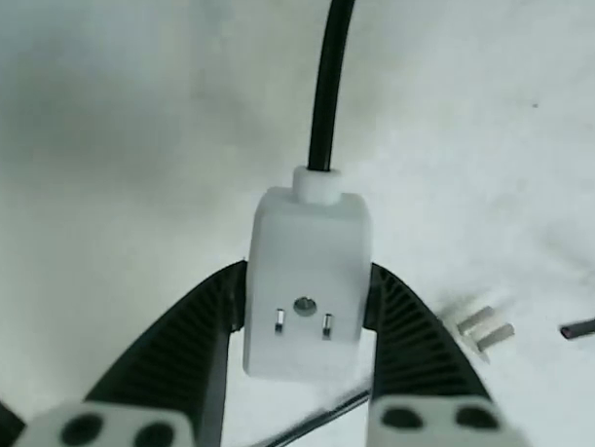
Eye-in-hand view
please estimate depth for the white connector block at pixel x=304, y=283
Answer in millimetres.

118 mm.

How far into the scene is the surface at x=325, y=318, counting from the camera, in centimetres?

12.0 cm.

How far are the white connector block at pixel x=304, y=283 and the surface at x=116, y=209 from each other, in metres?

0.095 m.

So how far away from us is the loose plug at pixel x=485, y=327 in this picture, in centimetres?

18.9 cm.

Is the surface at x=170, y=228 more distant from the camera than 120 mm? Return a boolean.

True

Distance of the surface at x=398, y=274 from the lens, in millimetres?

181 mm.

